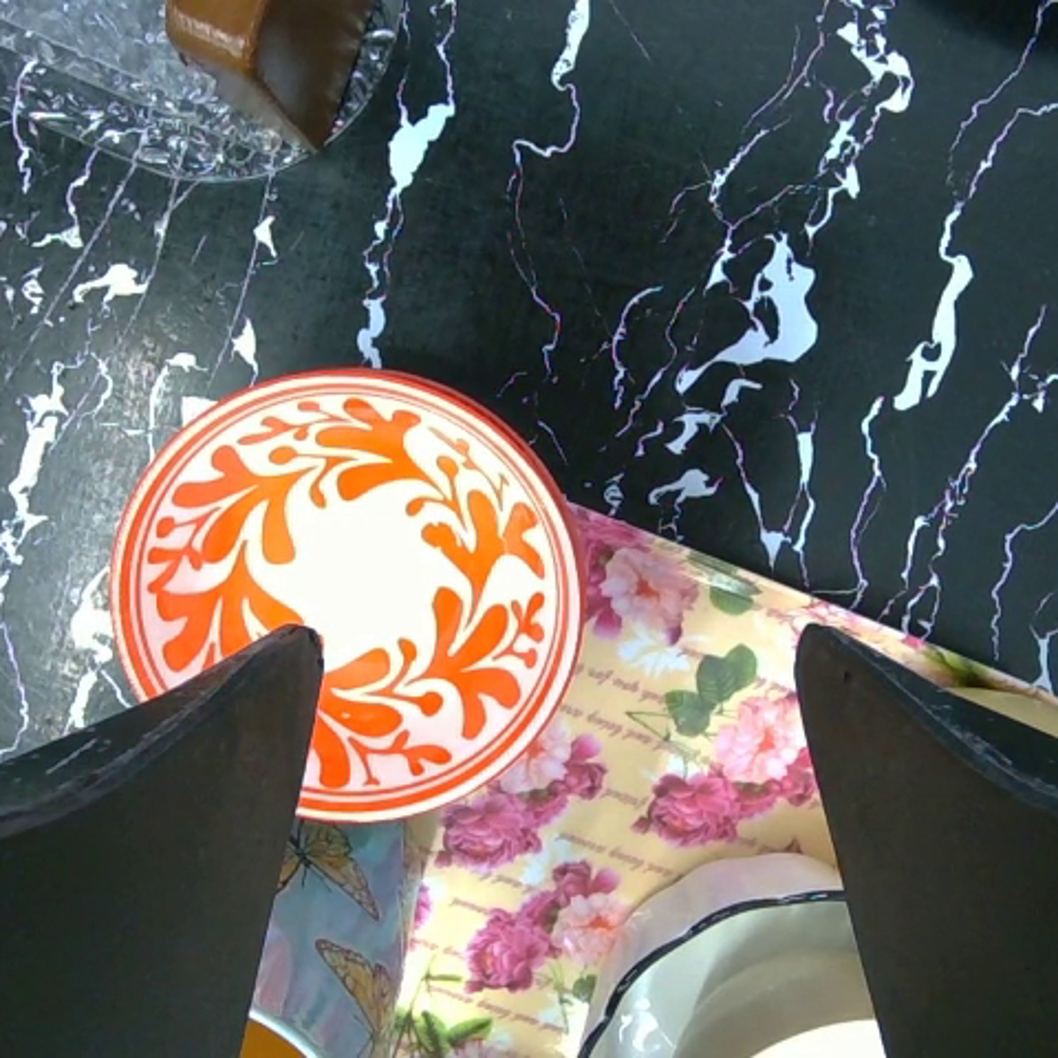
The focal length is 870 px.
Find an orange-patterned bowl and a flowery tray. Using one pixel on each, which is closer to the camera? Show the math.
Orange-patterned bowl: pixel (358, 505), depth ≈ 25.0 cm
Flowery tray: pixel (673, 765), depth ≈ 30.0 cm
Compare the depths: 25.0 < 30.0
Answer: orange-patterned bowl
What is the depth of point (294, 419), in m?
0.217
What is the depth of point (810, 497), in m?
0.290
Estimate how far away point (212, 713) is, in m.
0.104
